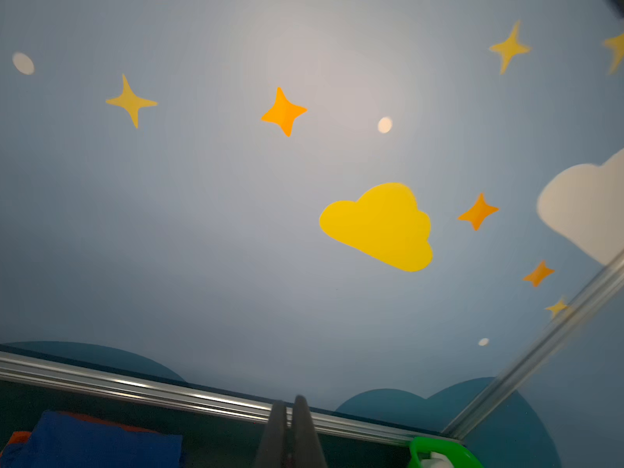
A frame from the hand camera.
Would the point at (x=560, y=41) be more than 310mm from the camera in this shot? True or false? true
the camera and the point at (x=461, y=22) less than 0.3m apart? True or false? false
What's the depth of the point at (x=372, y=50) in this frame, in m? 0.368m
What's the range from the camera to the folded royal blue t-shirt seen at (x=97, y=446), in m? 0.380m
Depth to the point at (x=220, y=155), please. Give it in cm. 37.9cm
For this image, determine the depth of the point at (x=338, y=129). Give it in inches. 15.7in
